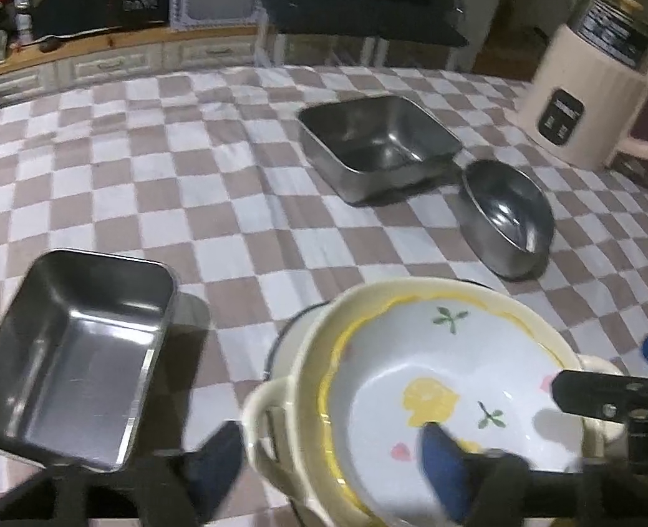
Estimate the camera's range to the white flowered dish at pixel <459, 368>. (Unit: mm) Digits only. 261
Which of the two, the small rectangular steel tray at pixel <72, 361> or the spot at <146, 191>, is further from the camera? spot at <146, 191>
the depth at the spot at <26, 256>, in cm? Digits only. 30.9
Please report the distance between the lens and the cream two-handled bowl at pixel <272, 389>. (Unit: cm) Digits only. 20.4
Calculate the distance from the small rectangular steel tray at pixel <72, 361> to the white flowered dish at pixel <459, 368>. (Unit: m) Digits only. 0.240
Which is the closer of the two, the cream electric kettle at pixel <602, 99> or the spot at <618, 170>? cream electric kettle at pixel <602, 99>
